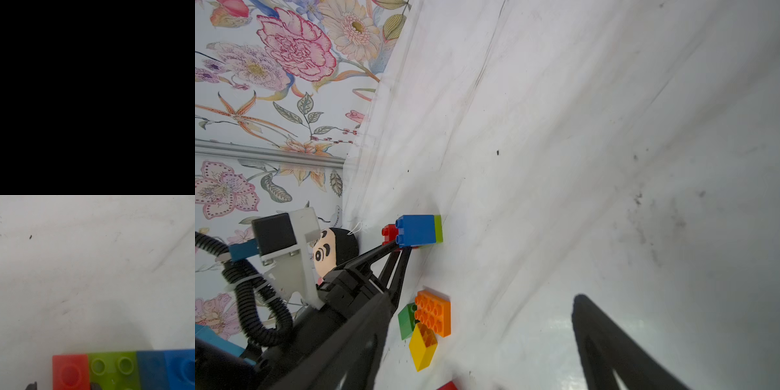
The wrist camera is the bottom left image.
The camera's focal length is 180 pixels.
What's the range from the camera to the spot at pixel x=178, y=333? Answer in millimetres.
132
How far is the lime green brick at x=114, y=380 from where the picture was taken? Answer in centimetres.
10.7
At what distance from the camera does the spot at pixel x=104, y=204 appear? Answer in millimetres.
155
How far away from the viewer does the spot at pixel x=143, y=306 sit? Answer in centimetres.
13.5
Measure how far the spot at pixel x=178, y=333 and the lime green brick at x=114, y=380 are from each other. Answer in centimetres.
5.5
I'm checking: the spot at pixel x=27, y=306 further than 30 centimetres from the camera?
no
